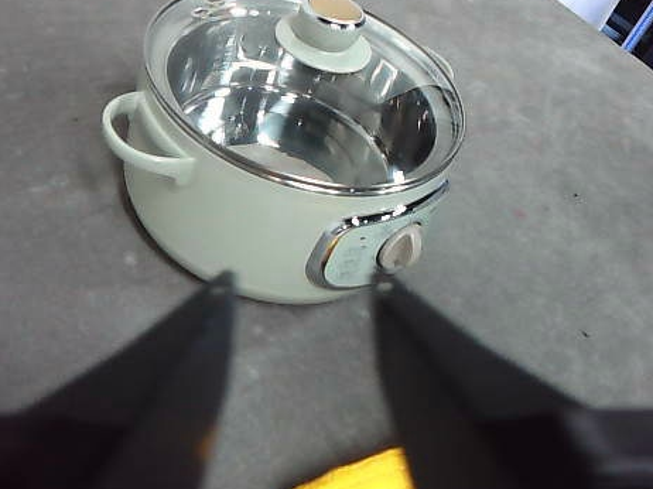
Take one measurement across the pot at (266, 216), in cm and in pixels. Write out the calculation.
Physical span ~ 21.0 cm
Edges: (141, 81), (434, 205)
Span in the image = sqrt((434 - 141)**2 + (205 - 81)**2) = 318 px
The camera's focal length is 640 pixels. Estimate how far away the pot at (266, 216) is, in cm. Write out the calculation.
Distance from the camera = focal length * physical span / span in the image = 640 * 21.0 / 318 = 42.3 cm
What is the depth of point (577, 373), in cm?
50.5
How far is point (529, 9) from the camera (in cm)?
100.2
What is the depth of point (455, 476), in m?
0.08
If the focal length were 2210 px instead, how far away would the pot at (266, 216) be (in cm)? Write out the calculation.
Distance from the camera = focal length * physical span / span in the image = 2210 * 21.0 / 318 = 145.9 cm
